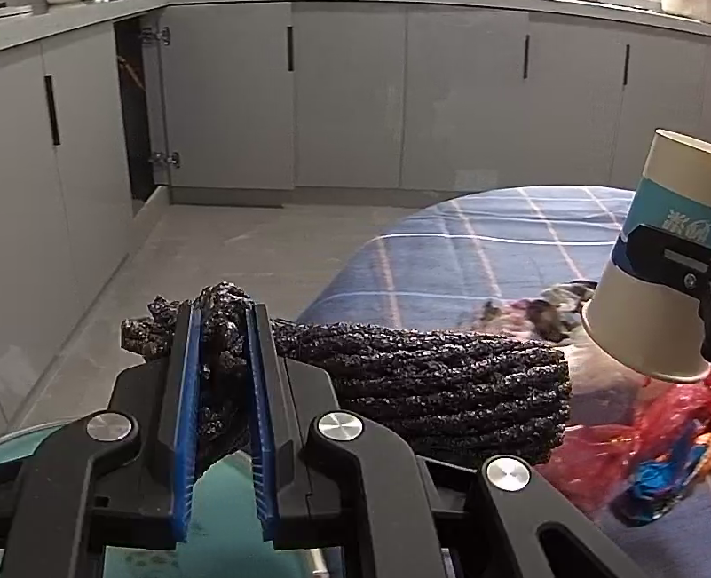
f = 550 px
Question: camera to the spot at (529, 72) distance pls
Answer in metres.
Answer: About 1.720 metres

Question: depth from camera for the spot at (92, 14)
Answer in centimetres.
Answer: About 102.5 centimetres

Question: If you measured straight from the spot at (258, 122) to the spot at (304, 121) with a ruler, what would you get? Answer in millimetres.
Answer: About 157 millimetres

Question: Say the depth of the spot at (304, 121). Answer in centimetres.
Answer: About 177.6 centimetres

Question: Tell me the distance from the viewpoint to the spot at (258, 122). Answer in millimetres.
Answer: About 1765 millimetres

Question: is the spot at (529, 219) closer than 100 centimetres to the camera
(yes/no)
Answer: Yes

